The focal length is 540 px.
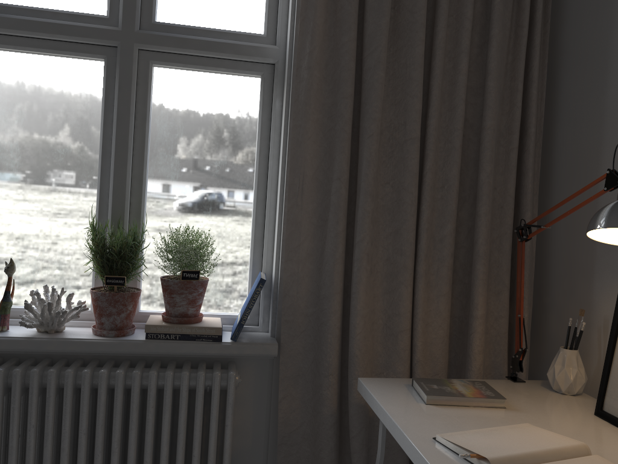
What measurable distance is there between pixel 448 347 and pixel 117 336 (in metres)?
1.06

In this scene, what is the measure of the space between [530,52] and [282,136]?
34.5 inches

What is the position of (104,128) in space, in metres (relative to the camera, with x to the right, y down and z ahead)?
(-0.68, -0.34, 1.77)

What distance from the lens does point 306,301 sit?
67.5 inches

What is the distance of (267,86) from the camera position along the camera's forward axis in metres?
1.86

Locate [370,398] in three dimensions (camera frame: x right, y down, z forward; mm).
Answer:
(162, 445, 1415)

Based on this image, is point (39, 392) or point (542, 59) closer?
point (39, 392)

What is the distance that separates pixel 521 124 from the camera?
71.6 inches

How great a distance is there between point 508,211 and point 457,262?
0.77 ft

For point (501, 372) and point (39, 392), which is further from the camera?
point (501, 372)

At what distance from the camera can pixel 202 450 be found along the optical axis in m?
1.77

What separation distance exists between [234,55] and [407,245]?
861mm

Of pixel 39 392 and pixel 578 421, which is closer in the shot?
pixel 578 421

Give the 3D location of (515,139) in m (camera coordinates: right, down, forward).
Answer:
(0.68, -0.30, 1.77)

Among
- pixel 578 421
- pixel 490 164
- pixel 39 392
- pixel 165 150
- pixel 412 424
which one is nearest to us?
pixel 412 424

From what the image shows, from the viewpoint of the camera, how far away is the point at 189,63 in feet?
5.94

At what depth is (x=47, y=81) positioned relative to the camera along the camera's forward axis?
1763 mm

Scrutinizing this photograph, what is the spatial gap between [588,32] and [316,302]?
3.93ft

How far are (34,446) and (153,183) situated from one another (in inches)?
34.5

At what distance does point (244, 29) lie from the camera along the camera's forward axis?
186 cm

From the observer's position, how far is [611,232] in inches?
49.3

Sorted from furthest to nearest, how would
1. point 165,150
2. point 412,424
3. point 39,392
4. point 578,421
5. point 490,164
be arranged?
1. point 165,150
2. point 490,164
3. point 39,392
4. point 578,421
5. point 412,424

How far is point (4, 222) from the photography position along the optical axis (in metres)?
1.76
